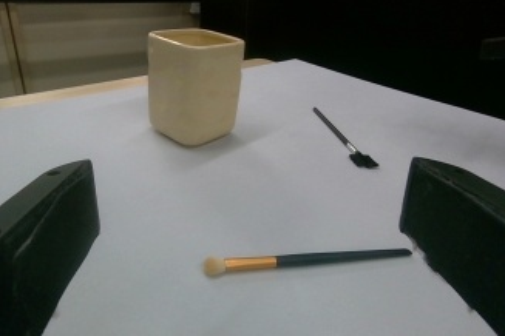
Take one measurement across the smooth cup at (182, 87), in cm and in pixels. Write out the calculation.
True size ≈ 9.7 cm
Endpoints: (149, 87), (238, 87)
Apparent size = 238 − 149 = 89 px
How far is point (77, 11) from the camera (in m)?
1.445
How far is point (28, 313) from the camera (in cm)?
6.2
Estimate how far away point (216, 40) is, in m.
0.379
